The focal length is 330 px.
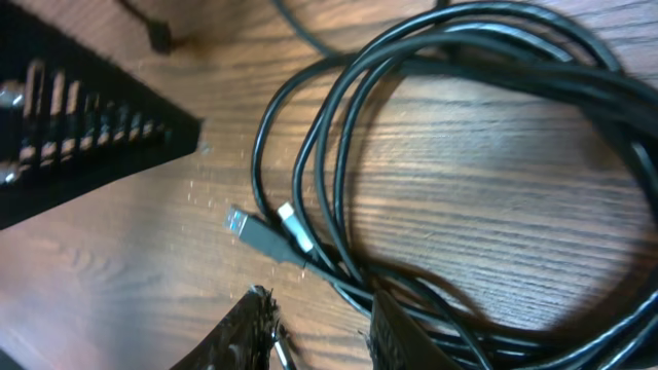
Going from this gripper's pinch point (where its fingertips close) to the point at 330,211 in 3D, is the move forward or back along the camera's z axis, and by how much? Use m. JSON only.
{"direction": "forward", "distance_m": 0.057}

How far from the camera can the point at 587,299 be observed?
4.73 inches

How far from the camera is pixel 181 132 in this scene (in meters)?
0.128

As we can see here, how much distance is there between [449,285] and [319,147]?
0.272 ft

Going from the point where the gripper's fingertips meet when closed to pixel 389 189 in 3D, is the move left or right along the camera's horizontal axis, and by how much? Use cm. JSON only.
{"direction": "right", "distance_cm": 2.9}

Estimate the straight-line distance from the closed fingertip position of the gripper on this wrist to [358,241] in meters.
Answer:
0.073

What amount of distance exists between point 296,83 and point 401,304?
0.118 m

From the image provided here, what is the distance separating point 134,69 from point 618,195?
273mm

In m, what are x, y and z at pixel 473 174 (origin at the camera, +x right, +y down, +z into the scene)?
(0.058, -0.004, 0.131)

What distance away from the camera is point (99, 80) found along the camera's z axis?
0.098m

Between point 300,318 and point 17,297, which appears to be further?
point 17,297

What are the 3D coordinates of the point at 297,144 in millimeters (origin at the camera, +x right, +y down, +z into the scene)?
(-15, -20, 172)

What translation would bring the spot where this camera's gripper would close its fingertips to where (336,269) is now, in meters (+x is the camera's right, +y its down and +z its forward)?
(0.005, 0.007, 0.068)

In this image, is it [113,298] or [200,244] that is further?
[113,298]

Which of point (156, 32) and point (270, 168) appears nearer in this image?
point (270, 168)

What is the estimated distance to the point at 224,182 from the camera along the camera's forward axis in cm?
20.6

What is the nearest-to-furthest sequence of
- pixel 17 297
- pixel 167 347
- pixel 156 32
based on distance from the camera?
pixel 156 32, pixel 167 347, pixel 17 297

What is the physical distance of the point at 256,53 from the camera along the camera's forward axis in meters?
0.173

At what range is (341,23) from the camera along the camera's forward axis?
0.146 meters

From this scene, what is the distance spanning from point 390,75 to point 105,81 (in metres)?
0.103

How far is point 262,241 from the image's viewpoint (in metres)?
0.177

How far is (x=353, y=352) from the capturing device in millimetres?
182

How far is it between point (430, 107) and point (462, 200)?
1.58 inches

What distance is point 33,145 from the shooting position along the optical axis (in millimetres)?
93

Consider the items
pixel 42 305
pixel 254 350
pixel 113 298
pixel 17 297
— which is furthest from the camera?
pixel 17 297

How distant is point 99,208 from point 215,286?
15.3 centimetres

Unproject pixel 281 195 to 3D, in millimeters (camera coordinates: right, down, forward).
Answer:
(-25, 7, 185)
